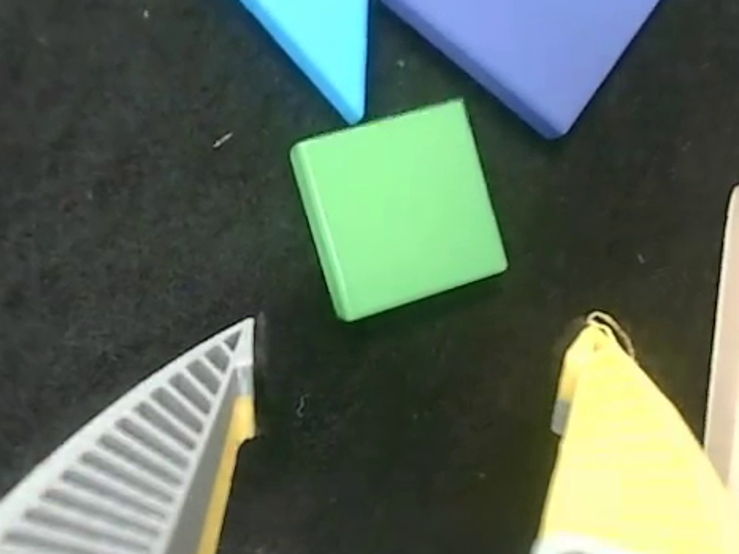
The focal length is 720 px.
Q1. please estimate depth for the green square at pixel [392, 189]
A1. 14 centimeters

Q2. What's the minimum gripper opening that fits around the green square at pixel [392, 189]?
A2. 4 centimeters

